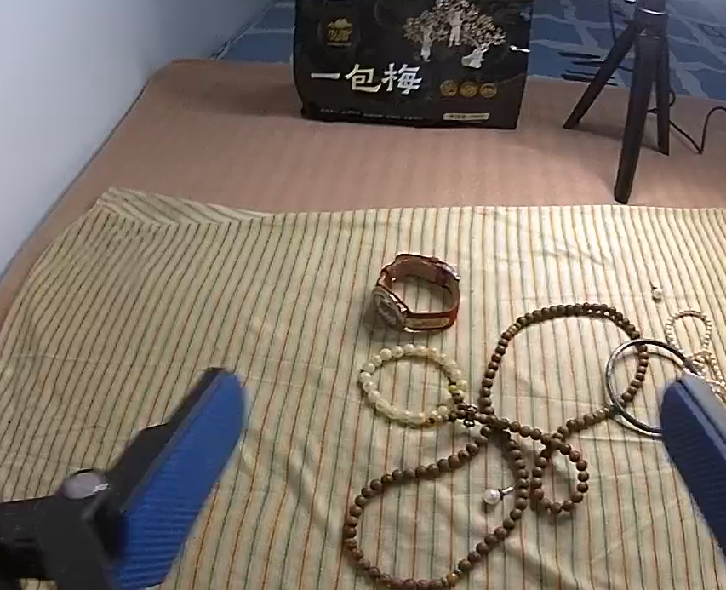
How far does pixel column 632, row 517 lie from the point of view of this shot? About 0.244 meters.
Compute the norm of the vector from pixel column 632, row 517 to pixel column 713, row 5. Best guess: 1.810 meters.
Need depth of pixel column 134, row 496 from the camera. 0.075 meters, roughly.
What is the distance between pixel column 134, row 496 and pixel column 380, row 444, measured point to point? I'd say 0.228 meters.
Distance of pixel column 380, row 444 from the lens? That's 0.291 meters.
